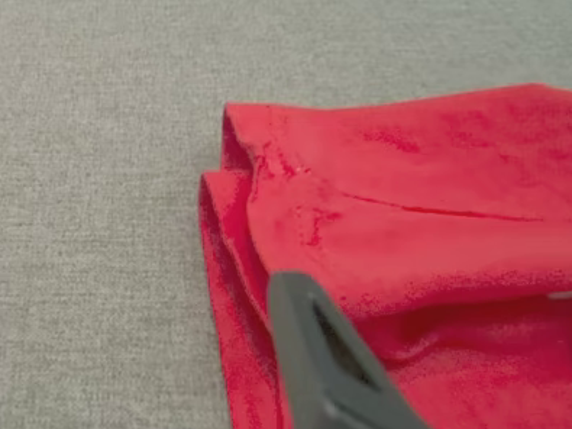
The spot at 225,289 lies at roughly 7 inches from the camera.
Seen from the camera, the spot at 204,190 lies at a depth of 8 inches.
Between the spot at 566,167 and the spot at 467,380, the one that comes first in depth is the spot at 467,380.
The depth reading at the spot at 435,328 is 7 inches.
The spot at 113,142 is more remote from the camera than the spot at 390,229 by 2 inches.
